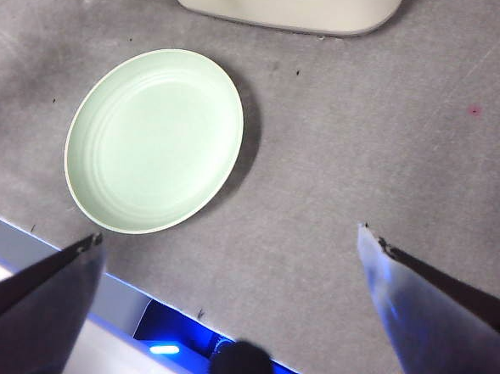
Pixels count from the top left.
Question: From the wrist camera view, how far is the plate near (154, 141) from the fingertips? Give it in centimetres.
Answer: 28.4

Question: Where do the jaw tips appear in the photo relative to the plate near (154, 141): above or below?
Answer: below

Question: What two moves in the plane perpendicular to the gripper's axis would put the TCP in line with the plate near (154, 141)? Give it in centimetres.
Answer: 8.4 left; 4.5 down

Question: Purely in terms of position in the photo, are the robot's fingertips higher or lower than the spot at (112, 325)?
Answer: higher

